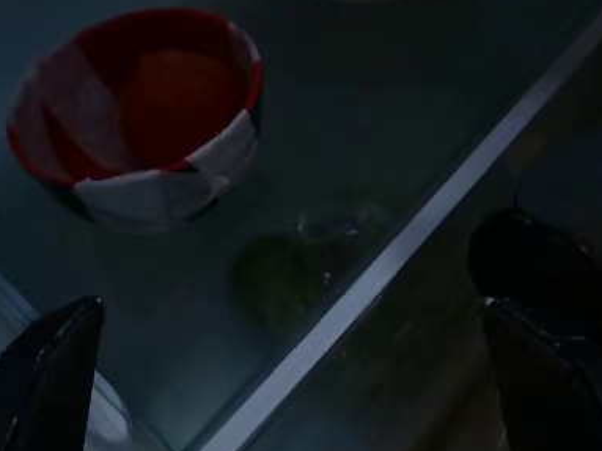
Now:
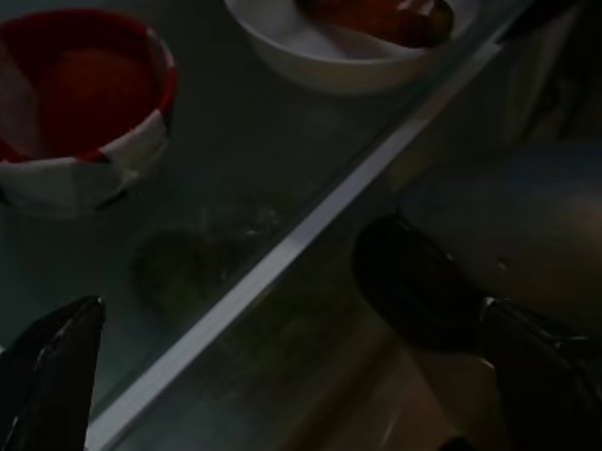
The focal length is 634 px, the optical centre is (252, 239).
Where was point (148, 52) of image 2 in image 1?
[230, 48]
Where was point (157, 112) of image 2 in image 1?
[245, 112]
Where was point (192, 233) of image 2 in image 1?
[291, 235]
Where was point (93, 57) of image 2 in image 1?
[173, 59]
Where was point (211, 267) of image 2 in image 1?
[313, 271]
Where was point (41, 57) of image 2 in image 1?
[121, 65]
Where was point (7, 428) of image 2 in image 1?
on the gripper
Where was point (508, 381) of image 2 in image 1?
on the gripper
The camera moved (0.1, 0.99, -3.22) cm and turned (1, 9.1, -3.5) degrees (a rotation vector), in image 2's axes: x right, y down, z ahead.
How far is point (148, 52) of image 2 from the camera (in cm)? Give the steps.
Same point in image 1: (230, 48)
Lens distortion: small
Corrected for the turn = (230, 48) rotated by (-1, -9.1, 3.5) degrees = (140, 53)
Shift in x = 140 - 148 = -8 px, too small to triangulate
Estimated depth ≈ 35.8 cm
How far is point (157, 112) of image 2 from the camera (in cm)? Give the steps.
Same point in image 1: (245, 112)
Lens distortion: small
Corrected for the turn = (245, 112) rotated by (-1, -9.1, 3.5) degrees = (151, 119)
Shift in y = 119 - 112 = 7 px, too small to triangulate
Estimated depth ≈ 34.2 cm
